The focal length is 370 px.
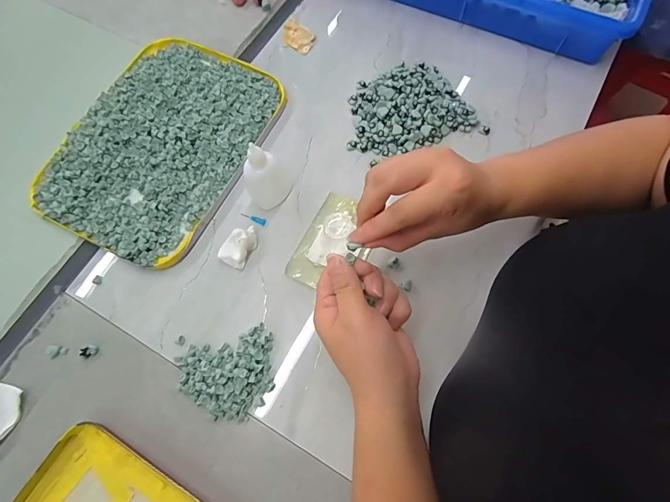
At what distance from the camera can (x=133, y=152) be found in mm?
425

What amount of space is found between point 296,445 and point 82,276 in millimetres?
280

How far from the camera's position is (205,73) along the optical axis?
460 millimetres

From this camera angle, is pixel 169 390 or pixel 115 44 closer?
pixel 169 390

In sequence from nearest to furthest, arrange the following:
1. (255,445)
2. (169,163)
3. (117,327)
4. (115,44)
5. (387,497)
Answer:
1. (387,497)
2. (255,445)
3. (117,327)
4. (169,163)
5. (115,44)

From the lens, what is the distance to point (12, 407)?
0.34m

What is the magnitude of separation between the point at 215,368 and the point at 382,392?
169 millimetres

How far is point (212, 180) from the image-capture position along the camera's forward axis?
410 mm

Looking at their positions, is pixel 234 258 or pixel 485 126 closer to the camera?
pixel 234 258

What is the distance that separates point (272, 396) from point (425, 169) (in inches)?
9.52

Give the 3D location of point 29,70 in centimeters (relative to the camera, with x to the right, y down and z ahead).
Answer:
(-41.6, -24.6, 50.6)

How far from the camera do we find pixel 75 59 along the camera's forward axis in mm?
510

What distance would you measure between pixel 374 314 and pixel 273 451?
0.16 meters

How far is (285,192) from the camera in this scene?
0.41 metres

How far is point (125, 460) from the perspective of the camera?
32.4 cm

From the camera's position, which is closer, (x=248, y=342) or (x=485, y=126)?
(x=248, y=342)

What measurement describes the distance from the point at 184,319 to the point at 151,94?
10.79 inches

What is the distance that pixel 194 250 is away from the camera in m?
0.39

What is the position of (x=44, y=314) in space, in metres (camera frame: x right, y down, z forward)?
(-0.294, 0.064, 0.376)

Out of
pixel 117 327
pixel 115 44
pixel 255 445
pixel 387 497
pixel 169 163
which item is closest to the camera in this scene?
pixel 387 497

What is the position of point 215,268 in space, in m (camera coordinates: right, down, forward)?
(-0.125, 0.018, 0.389)

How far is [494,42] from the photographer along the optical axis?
47.9cm

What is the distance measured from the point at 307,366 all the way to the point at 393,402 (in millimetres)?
116
